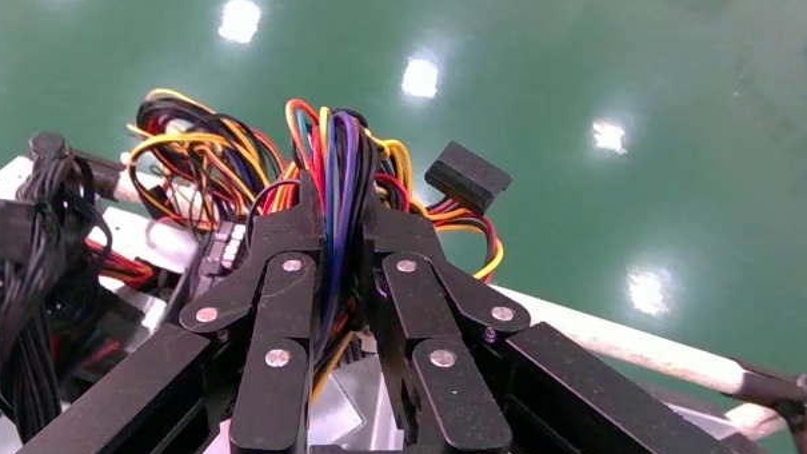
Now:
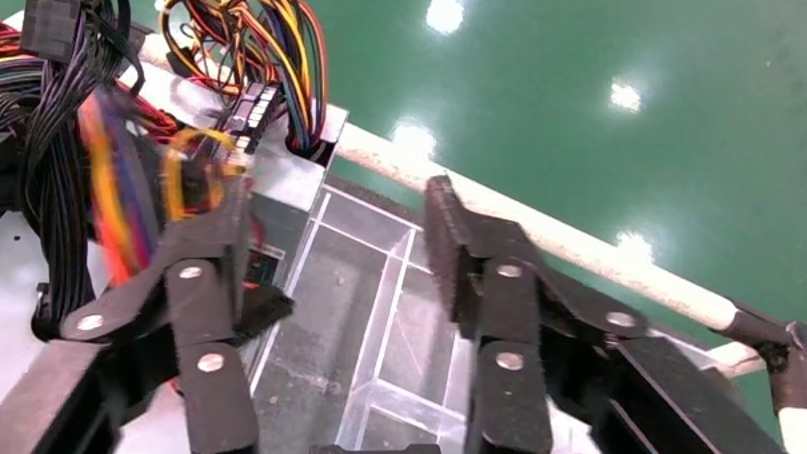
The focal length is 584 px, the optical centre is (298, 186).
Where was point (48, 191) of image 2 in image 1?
[20, 382]
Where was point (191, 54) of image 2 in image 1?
[162, 191]
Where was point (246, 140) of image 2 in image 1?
[222, 280]
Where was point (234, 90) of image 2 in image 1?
[206, 226]
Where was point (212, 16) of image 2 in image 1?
[179, 156]
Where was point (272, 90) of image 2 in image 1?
[242, 228]
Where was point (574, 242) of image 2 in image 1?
[570, 322]
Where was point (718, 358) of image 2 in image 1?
[736, 419]
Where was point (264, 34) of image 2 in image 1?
[229, 172]
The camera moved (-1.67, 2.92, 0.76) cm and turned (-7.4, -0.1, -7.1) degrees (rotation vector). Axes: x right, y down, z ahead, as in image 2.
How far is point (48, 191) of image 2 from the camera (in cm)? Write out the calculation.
Match in image 1: (20, 382)
Lens distortion: small
Corrected for the turn = (20, 382) rotated by (7.4, 0.1, 7.1) degrees = (13, 267)
Shift in y = 267 − 191 = 76 px
Pixels from centre = 267 − 186 = 81 px
Depth = (focal length × move down − pixels from centre × move ahead) ÷ shift = (584 × 2.92 − 81 × 0.76) ÷ 76 = (1705.28 − 61.56) ÷ 76 = 1643.72 ÷ 76 = 21.6 cm
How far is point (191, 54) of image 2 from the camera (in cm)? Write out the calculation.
Match in image 1: (162, 191)
Lens distortion: small
Corrected for the turn = (162, 191) rotated by (7.4, 0.1, 7.1) degrees = (167, 98)
Shift in y = 98 − 54 = 44 px
Pixels from centre = 98 − 186 = -88 px
Depth = (focal length × move down − pixels from centre × move ahead) ÷ shift = (584 × 2.92 − (-88) × 0.76) ÷ 44 = (1705.28 − (-66.88)) ÷ 44 = 1772.16 ÷ 44 = 40.3 cm
